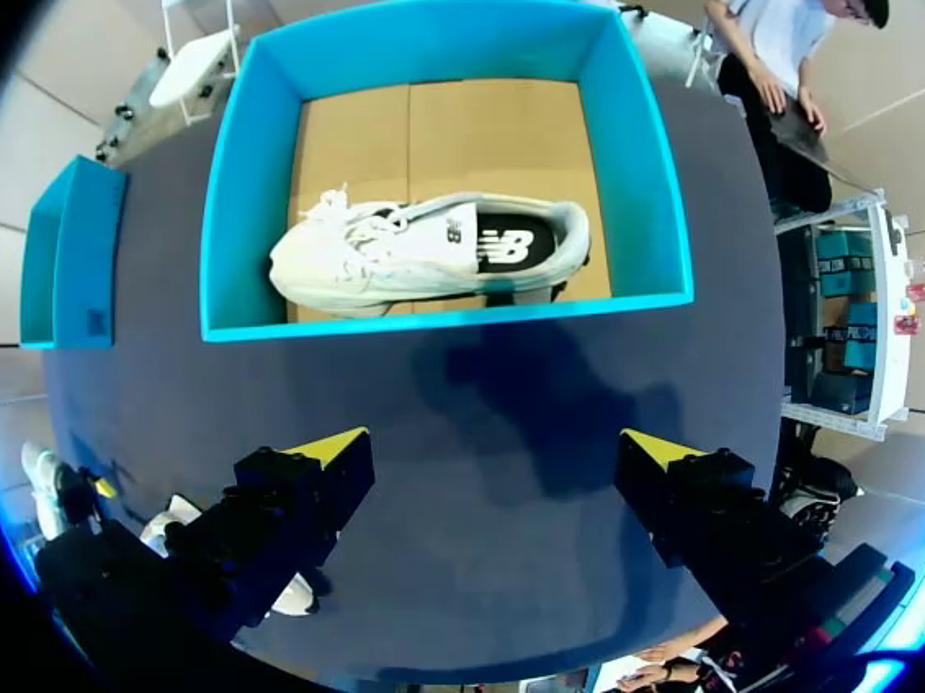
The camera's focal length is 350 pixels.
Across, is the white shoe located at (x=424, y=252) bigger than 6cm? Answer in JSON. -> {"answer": true}
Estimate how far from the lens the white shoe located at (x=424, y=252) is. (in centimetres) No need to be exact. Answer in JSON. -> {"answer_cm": 24}
